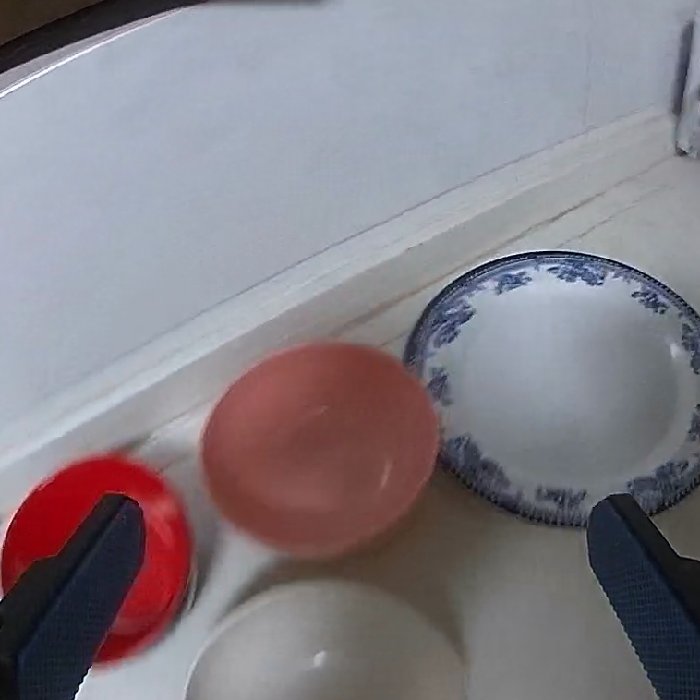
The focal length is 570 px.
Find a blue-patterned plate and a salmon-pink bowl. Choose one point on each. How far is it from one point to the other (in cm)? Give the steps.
Blue-patterned plate: at (575, 381), depth ≈ 34.2 cm
Salmon-pink bowl: at (319, 448), depth ≈ 31.9 cm
Offset in the image plane ≈ 16.3 cm
Depth offset = 34.2 − 31.9 = 2.3 cm
Distance = √(offset in the image plane² + depth offset²) = √(16.3² + 2.3²) = 16.5 cm
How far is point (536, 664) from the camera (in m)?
0.24
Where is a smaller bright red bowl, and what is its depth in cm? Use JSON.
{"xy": [57, 506], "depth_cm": 27.2}
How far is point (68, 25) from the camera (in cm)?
20.9
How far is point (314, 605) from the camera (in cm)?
23.1
